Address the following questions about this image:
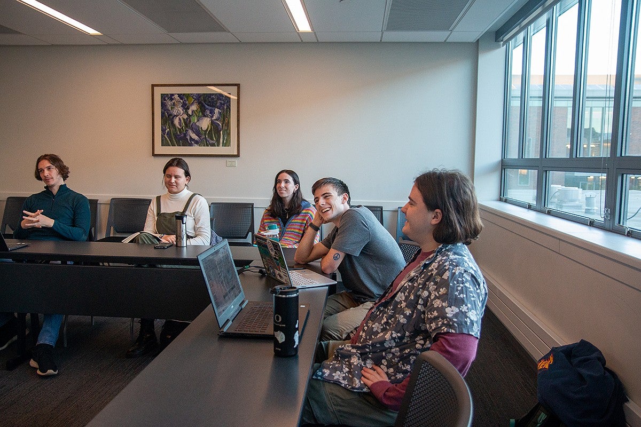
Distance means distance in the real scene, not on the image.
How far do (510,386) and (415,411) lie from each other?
197 cm

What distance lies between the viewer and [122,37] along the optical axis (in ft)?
15.8

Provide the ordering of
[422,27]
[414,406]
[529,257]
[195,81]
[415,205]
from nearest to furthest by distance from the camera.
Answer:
[414,406] → [415,205] → [529,257] → [422,27] → [195,81]

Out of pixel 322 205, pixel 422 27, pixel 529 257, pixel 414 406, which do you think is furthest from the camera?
pixel 422 27

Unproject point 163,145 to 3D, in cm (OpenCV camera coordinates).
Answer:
(-179, -78, 524)

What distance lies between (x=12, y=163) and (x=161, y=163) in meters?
1.86

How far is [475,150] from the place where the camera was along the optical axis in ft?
15.9

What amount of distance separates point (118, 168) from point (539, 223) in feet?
14.7

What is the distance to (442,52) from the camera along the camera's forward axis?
4852 millimetres

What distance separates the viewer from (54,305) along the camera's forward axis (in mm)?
2764

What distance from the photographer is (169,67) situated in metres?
5.16

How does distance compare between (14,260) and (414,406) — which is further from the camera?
(14,260)

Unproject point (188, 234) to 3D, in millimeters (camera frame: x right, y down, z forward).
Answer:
(-988, 158, 3447)

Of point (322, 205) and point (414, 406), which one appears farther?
point (322, 205)

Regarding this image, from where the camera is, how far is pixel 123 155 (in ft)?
17.5

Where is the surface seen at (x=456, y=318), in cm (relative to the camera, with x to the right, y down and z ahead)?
(37, 29, 125)

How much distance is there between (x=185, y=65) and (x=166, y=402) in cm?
469

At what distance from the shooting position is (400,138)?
4.99 meters

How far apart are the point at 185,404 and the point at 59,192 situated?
3.13m

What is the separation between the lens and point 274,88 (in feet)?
16.6

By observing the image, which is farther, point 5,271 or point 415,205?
point 5,271

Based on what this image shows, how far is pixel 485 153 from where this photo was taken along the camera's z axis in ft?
15.9

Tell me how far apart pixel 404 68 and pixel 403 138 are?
29.3 inches
